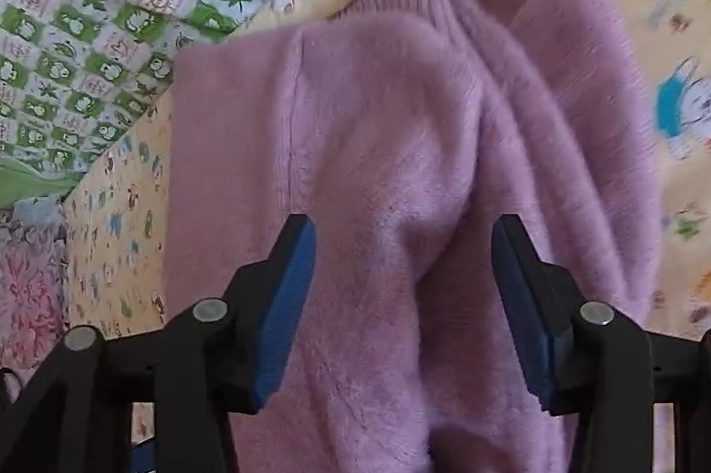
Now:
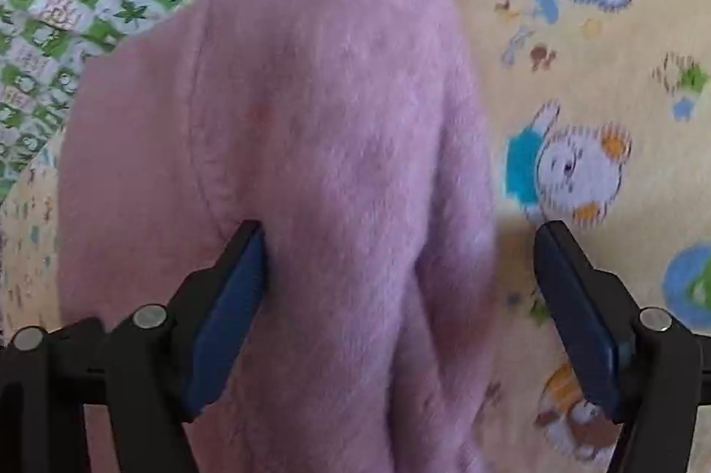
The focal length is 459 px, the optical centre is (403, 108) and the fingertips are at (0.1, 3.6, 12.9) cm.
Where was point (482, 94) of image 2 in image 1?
[635, 52]
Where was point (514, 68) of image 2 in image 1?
[658, 31]
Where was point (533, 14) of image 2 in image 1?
out of view
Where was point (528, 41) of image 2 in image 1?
[667, 11]
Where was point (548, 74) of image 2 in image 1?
[684, 36]
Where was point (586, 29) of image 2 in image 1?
[709, 3]
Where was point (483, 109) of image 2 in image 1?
[637, 63]
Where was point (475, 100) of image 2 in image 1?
[633, 57]
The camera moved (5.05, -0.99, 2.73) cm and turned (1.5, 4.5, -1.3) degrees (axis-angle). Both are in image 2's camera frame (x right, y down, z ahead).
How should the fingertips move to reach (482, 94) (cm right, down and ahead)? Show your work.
Same point in image 1: (635, 52)
Lens distortion: too large to triangulate
Depth ≈ 13.1 cm
Right of the camera = (x - centre x) * depth / focal length = (482 - 403) * 13.1 / 459 = 2.3 cm
Down from the camera = (y - centre y) * depth / focal length = (94 - 108) * 13.1 / 459 = -0.4 cm
From the fingertips = (right, down, depth) - fingertips = (2.3, -0.4, 13.1) - (0.1, 3.6, 12.9) = (2.2, -4.0, 0.2) cm
Between the fingers? no
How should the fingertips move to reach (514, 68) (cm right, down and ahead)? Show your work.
Same point in image 1: (658, 31)
Lens distortion: too large to triangulate
Depth ≈ 12.8 cm
Right of the camera = (x - centre x) * depth / focal length = (514 - 403) * 12.8 / 459 = 3.1 cm
Down from the camera = (y - centre y) * depth / focal length = (68 - 108) * 12.8 / 459 = -1.1 cm
From the fingertips = (right, down, depth) - fingertips = (3.1, -1.1, 12.8) - (0.1, 3.6, 12.9) = (3.0, -4.7, -0.1) cm
Between the fingers? no
